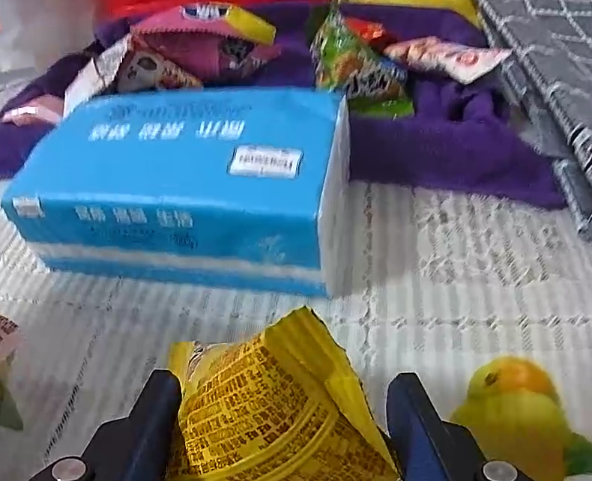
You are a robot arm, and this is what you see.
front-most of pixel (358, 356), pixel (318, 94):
pixel (358, 356)
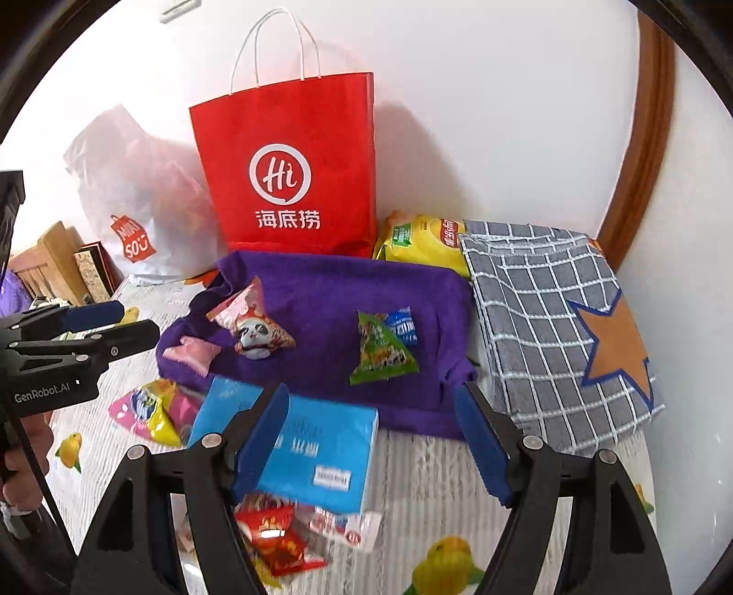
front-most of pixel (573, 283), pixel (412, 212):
pixel (573, 283)
